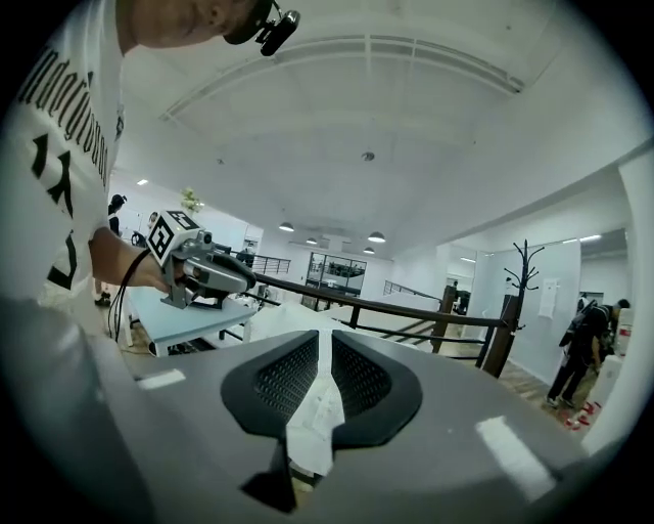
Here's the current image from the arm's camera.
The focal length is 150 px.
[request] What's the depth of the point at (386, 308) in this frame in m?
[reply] 1.29
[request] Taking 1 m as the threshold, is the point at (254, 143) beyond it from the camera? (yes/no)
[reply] Yes.
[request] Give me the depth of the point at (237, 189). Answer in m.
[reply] 4.55
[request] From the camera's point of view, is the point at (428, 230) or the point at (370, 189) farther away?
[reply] point at (370, 189)
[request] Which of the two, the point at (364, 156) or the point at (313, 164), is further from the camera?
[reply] point at (313, 164)
